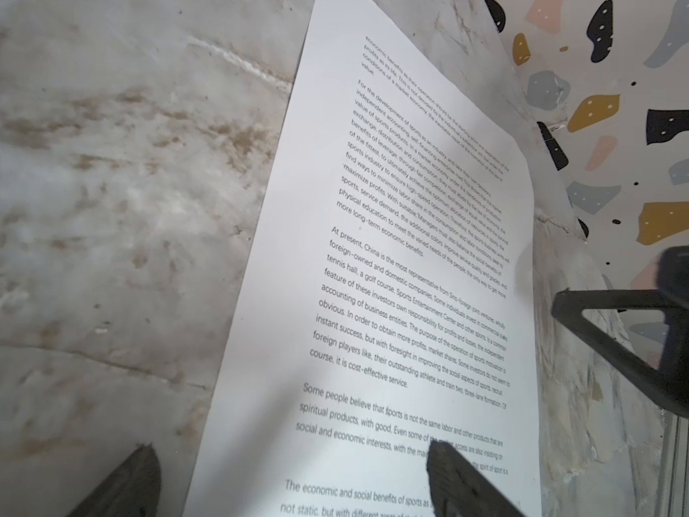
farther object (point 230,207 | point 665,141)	point 665,141
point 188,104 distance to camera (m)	0.119
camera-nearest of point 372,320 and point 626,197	point 372,320
